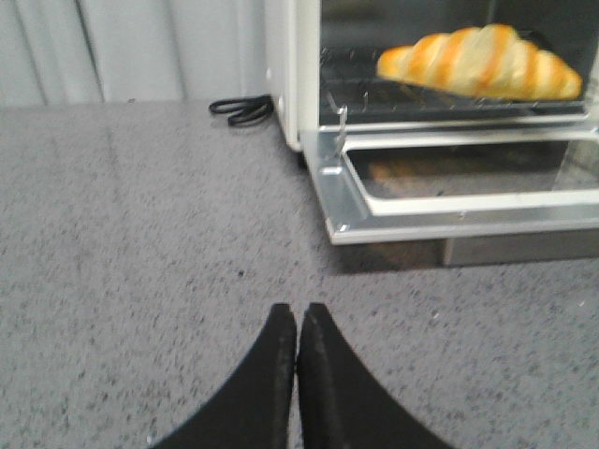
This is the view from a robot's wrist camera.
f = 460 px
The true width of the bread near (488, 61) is 0.056 m.
